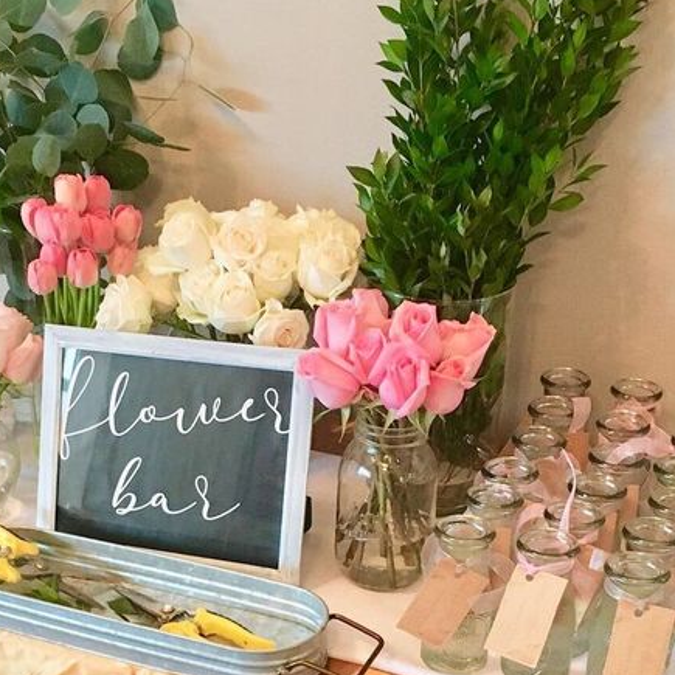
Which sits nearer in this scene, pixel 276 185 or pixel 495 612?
pixel 495 612

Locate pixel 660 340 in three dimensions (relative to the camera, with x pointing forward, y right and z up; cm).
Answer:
(125, 35, 0)

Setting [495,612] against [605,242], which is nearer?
[495,612]

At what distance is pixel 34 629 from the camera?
969 millimetres

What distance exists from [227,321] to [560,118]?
382 mm

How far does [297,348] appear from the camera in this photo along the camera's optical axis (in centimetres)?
106

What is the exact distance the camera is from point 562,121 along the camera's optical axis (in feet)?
3.67

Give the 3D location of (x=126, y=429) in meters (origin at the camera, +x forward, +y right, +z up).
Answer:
(1.08, -0.21, -0.09)

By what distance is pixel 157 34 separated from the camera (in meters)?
1.29

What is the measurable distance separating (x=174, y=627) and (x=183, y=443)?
187 mm

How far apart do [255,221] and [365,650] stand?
0.42 metres

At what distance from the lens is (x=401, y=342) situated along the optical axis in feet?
3.10

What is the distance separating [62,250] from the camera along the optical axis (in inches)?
44.7

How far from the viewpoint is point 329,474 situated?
128 centimetres

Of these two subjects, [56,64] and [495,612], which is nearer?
[495,612]

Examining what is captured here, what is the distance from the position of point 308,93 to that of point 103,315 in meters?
0.38

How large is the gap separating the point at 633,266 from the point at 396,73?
1.08 ft

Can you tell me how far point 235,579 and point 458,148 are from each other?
467 mm

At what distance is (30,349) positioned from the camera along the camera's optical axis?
3.68ft

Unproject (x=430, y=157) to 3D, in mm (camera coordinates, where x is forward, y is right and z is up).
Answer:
(1092, 88, 172)

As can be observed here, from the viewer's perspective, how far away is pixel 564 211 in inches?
47.4
